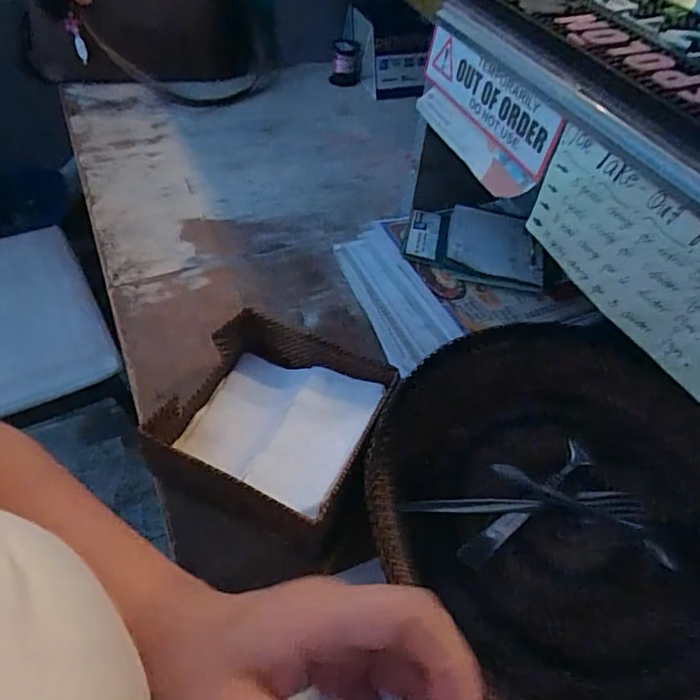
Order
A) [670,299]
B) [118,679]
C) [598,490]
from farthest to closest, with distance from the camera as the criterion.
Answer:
[598,490]
[670,299]
[118,679]

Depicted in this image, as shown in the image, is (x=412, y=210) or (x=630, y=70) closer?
(x=630, y=70)

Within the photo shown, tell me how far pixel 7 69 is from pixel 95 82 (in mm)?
557

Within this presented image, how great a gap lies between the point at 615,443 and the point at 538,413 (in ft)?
0.22

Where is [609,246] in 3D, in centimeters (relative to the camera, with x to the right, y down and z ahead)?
(18.4, -7.3, 38.1)

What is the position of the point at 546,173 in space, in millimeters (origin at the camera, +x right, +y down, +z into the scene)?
(154, -138, 421)

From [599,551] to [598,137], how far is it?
0.30 meters

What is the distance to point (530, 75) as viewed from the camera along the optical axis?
0.41m

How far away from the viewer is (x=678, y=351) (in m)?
0.35

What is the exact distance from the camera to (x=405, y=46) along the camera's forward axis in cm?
86.3

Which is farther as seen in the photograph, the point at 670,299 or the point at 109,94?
the point at 109,94

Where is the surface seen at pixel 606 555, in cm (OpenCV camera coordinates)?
(18.9, 15.1, 39.5)

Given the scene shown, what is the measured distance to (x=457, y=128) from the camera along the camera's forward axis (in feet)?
1.64

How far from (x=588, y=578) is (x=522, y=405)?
14.7 centimetres

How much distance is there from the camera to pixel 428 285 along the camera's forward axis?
0.57m

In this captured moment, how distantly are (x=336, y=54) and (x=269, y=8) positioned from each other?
18.9 centimetres

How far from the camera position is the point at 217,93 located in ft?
2.70

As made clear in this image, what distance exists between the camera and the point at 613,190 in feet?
1.21

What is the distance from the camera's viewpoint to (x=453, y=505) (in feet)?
1.32

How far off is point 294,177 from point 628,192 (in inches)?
17.71

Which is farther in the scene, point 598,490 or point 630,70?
point 598,490

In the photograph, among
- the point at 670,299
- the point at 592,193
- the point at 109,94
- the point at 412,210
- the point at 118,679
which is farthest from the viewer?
the point at 109,94

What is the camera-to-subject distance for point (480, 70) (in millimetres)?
460
